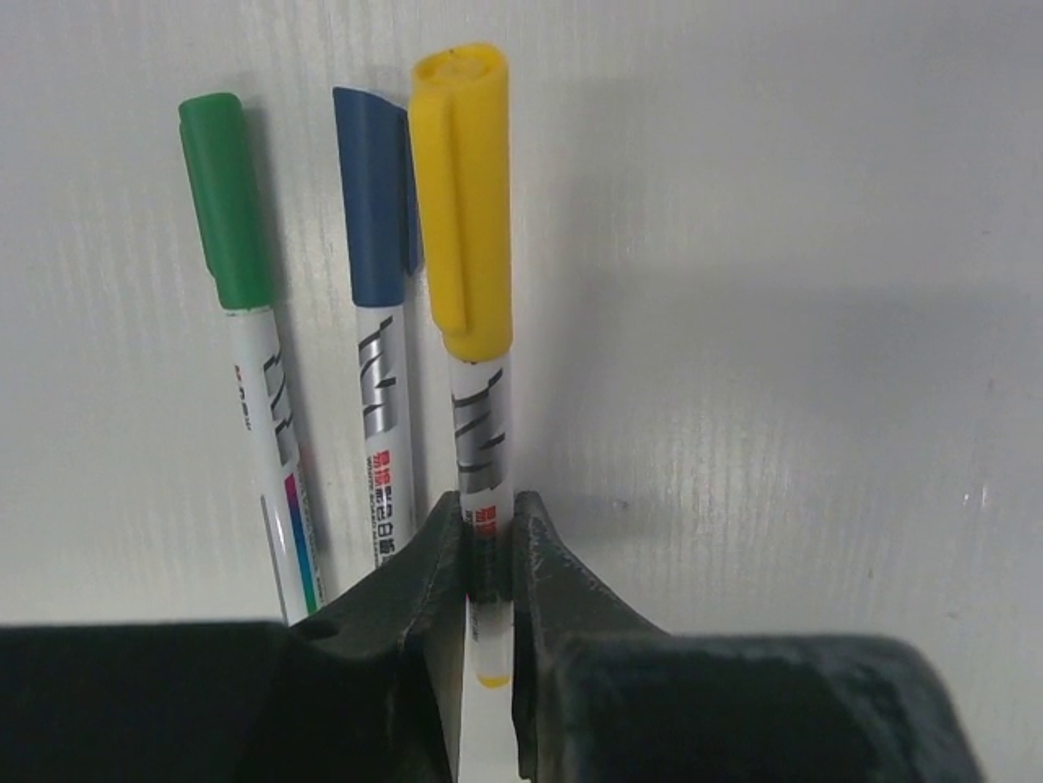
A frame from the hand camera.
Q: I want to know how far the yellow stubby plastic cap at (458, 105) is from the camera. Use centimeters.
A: 7.2 cm
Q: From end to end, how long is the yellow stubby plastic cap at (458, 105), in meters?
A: 0.043 m
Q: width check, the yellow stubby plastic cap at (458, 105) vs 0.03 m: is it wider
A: no
